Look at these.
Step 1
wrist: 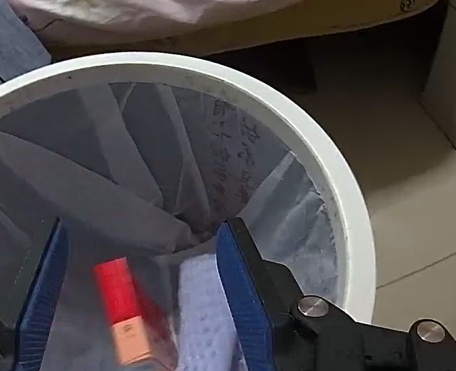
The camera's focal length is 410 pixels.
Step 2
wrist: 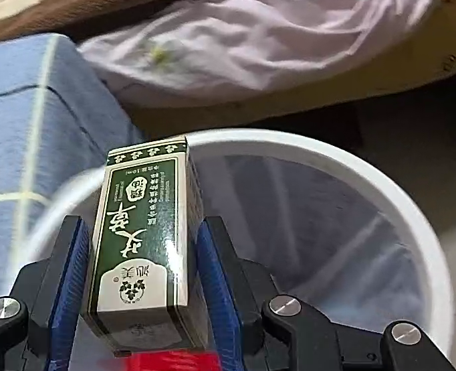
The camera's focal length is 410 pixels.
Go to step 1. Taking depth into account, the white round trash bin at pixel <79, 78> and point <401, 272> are 630 millimeters apart.
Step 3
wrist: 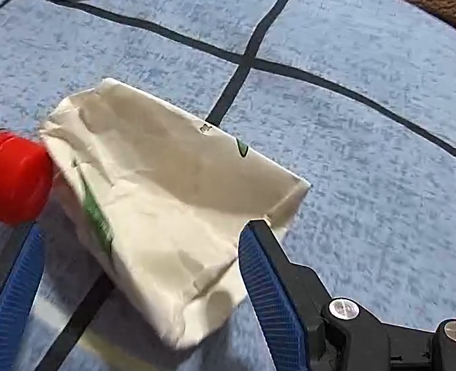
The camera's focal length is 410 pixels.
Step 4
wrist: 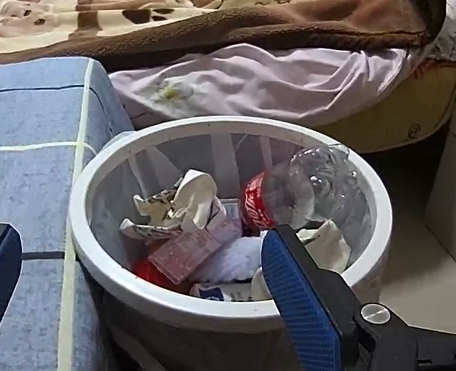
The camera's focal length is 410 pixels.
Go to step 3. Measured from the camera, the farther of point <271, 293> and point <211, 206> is point <211, 206>.
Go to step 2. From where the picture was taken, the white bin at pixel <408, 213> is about 219 millimeters away.
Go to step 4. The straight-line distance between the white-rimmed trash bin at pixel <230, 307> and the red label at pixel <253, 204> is 153 millimeters.
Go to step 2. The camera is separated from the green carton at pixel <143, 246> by 112 millimeters.
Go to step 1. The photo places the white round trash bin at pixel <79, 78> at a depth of 222 millimeters.
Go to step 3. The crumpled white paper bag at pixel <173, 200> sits 144 millimeters from the camera.
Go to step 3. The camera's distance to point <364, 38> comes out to 237 millimeters.
